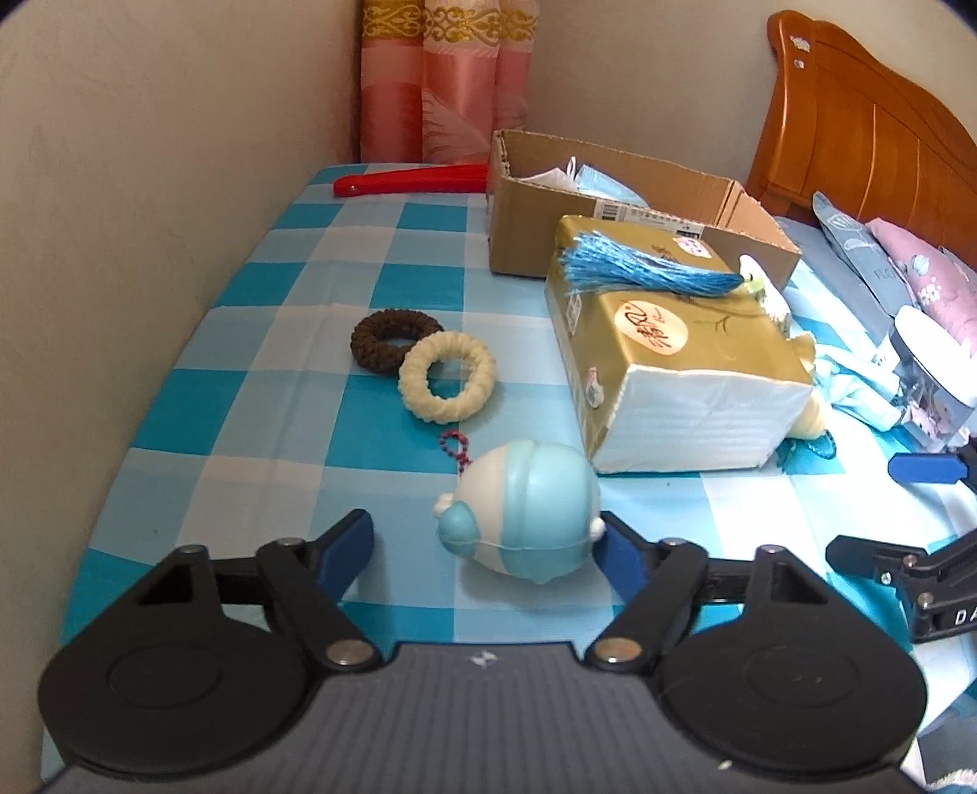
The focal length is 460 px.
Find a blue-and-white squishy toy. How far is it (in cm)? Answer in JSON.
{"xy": [524, 511], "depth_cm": 12.6}
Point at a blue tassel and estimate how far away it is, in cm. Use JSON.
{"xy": [598, 263], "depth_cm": 18.4}
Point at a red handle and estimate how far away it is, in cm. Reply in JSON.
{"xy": [443, 178], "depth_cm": 39.0}
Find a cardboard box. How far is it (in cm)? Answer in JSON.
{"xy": [690, 202], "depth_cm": 35.9}
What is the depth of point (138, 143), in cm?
14.1
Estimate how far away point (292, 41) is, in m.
0.27
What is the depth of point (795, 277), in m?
0.39
